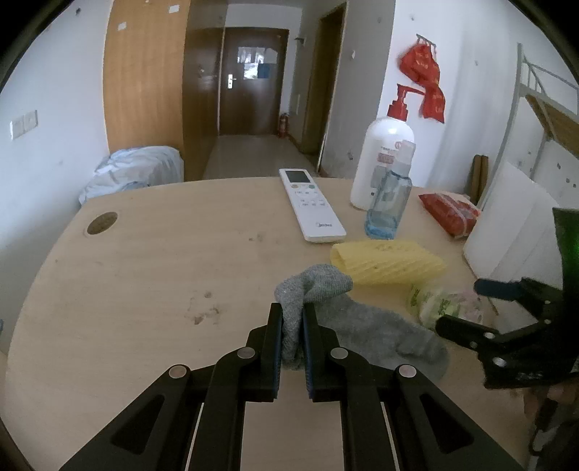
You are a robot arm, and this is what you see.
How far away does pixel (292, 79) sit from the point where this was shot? 283.8 centimetres
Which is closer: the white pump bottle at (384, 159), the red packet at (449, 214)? the white pump bottle
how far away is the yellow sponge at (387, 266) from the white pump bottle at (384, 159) 15.4 centimetres
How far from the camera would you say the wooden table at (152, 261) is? 20.3 centimetres
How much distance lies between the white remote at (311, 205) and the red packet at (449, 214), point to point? 24.8 centimetres
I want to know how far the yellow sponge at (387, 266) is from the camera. 18.8 centimetres
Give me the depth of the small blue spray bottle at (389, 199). 23.7 centimetres
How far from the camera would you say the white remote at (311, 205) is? 27.7 centimetres
